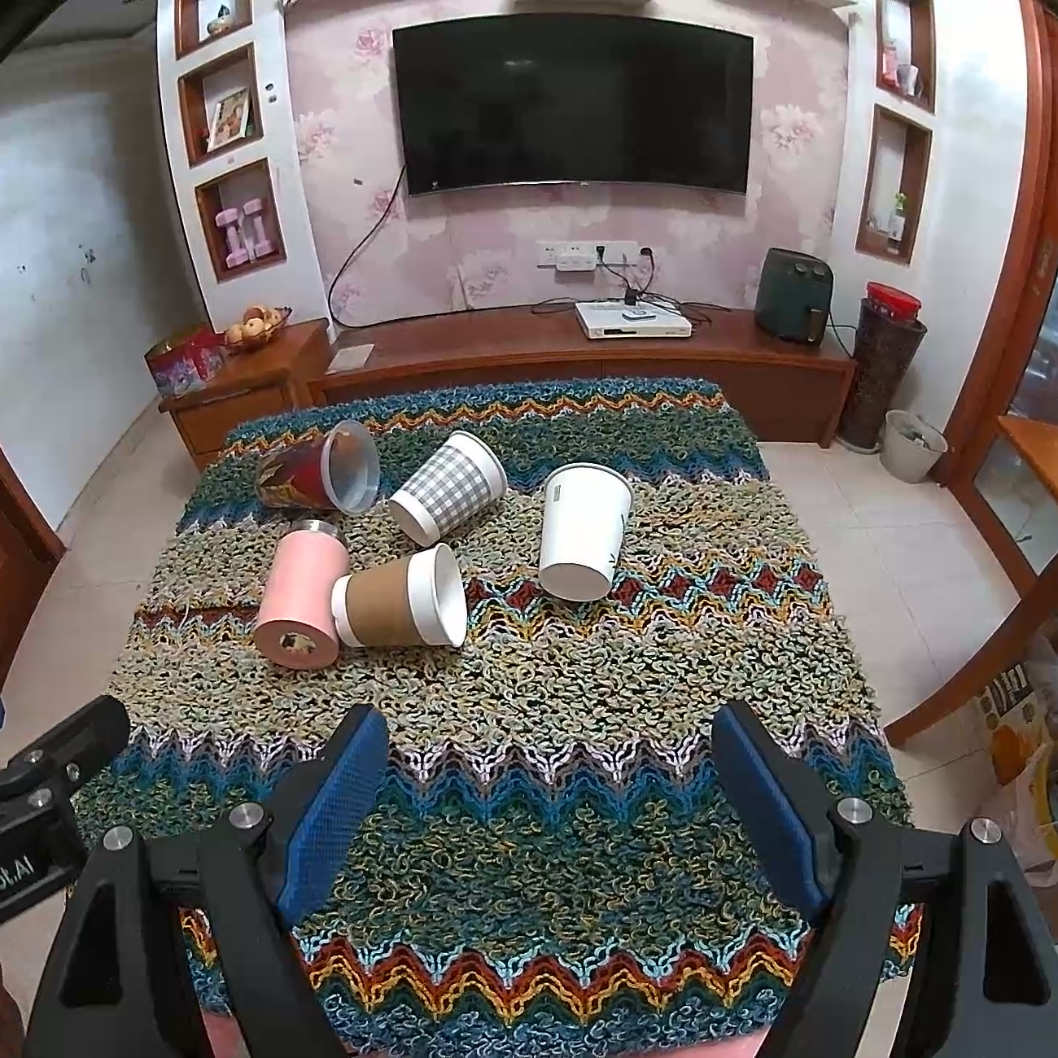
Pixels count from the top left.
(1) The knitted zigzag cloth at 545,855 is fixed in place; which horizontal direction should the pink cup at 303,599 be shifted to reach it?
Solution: right
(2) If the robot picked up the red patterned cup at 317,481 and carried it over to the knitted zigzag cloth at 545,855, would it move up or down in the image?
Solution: down
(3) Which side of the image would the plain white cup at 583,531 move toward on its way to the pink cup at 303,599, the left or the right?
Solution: left
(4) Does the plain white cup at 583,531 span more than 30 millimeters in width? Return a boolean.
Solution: true
